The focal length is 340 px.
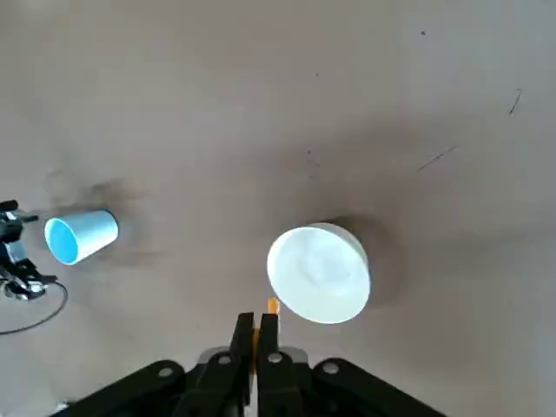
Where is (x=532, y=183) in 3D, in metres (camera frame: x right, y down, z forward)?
(0.224, -0.023, 0.295)

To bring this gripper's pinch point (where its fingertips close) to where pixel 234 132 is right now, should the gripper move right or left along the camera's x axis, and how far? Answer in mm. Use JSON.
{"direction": "left", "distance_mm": 47}

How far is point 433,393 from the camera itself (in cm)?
40.7

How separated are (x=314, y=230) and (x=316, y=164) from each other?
2.97 inches

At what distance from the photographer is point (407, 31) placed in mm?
300

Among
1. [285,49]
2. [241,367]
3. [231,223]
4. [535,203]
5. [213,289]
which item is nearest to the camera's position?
[241,367]

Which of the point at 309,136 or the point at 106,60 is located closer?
the point at 309,136

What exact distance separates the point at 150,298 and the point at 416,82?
537mm

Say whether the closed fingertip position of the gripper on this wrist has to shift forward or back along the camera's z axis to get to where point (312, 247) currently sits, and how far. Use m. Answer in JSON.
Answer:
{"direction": "forward", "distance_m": 0.240}

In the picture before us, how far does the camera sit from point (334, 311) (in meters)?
0.39

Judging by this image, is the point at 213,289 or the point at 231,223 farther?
the point at 213,289

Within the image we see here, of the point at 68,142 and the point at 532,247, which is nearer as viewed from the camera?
the point at 532,247

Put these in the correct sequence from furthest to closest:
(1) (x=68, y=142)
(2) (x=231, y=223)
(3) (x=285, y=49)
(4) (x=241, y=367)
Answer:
(1) (x=68, y=142) > (2) (x=231, y=223) > (3) (x=285, y=49) > (4) (x=241, y=367)

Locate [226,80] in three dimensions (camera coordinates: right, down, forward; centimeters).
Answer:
(-6.2, -15.3, 39.6)

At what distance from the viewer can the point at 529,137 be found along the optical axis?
0.29m

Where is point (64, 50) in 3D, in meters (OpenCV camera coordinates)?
(-0.320, -0.238, 0.498)

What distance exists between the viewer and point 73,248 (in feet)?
1.76

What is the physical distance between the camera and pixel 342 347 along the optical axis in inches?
17.54

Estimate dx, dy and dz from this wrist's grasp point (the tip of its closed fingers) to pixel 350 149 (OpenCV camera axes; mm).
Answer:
(84, -119, 203)

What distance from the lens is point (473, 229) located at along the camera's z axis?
329 millimetres

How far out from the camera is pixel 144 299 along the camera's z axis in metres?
0.61

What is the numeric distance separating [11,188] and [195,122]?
0.52 m

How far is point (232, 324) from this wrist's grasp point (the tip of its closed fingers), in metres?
0.40

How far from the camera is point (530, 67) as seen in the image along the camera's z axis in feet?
0.89

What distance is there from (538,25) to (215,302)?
19.55 inches

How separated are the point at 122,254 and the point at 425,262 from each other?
49.4 centimetres

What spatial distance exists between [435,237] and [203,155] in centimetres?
29.8
